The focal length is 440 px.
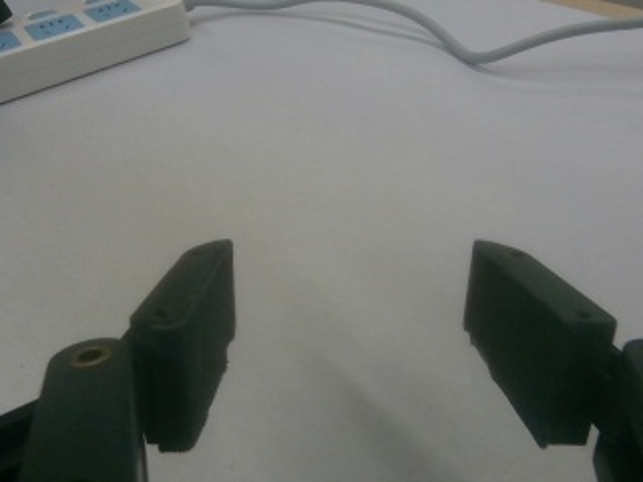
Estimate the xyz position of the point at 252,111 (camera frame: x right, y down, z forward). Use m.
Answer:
(-0.042, -0.079, 0.266)

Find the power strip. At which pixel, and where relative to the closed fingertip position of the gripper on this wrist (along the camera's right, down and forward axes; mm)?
[59,39], offset (-180, -140, 170)

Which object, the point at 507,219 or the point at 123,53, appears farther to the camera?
the point at 123,53

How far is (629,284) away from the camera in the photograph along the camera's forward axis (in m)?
0.181

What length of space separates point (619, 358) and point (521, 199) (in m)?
0.158

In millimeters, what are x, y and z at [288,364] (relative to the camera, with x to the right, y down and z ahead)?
(-12, 45, 160)

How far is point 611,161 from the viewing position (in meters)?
0.232

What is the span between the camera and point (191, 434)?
0.238ft

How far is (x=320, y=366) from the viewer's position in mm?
160

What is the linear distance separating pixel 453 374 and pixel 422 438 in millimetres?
26

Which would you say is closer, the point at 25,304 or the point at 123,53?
the point at 25,304

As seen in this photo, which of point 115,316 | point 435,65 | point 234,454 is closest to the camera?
point 234,454

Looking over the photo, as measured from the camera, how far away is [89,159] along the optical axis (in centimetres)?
24.0

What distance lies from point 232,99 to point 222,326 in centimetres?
21.9

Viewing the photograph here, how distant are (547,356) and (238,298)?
12.7cm

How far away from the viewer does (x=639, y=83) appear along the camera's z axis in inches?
11.06

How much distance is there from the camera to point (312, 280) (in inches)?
7.29

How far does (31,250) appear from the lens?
198 mm
